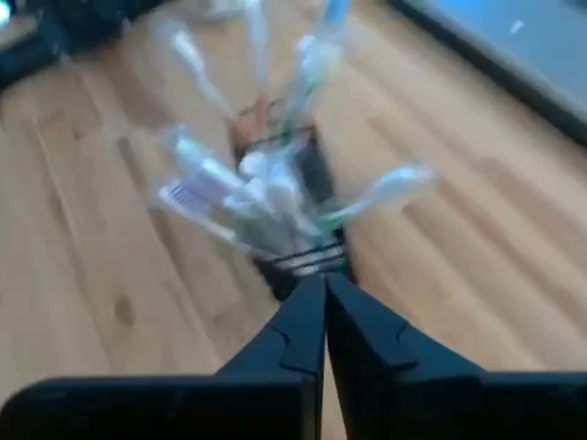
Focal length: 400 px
Prompt: the camera and the surface at (14, 213) less than 30 cm apart? (yes/no)
Response: No

Prompt: Range to the surface at (563, 265)?
Response: 33.5 cm

Prompt: Taking the surface at (489, 180) as the closer one, how much farther is the surface at (18, 230)?
Response: 7.9 cm

Prompt: Range to the surface at (228, 76)?
Response: 52.4 cm

